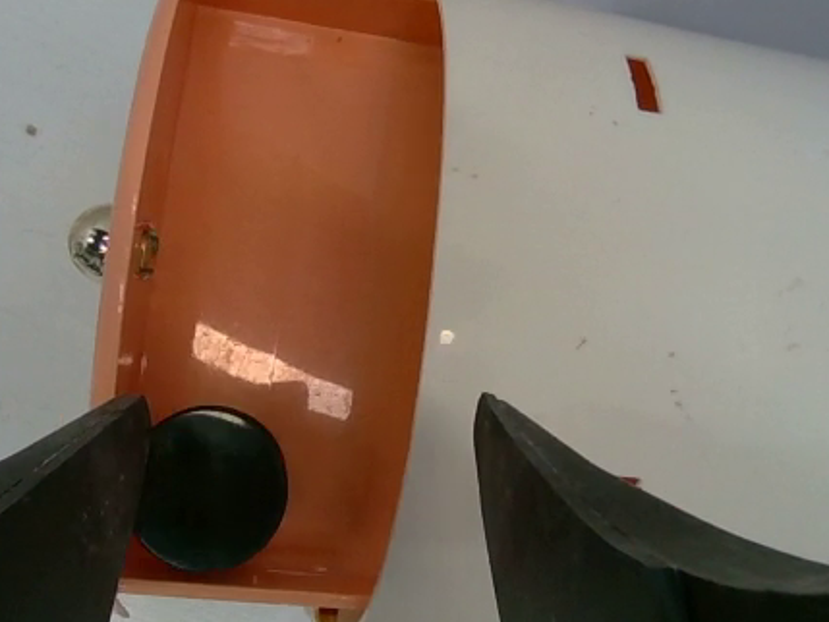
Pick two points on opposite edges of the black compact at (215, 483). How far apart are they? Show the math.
Real span ≈ 4.3 cm
Opposite edges: (200, 572), (229, 409)
Apparent span = √((229 − 200)² + (572 − 409)²) = 166 px
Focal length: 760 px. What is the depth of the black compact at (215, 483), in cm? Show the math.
Distance = focal length × real span / apparent span = 760 × 4.3 / 166 = 19.7 cm
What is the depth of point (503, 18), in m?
0.208
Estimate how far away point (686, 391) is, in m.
0.183
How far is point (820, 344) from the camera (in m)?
0.188
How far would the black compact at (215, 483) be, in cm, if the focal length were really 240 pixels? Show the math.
Distance = focal length × real span / apparent span = 240 × 4.3 / 166 = 6.2 cm
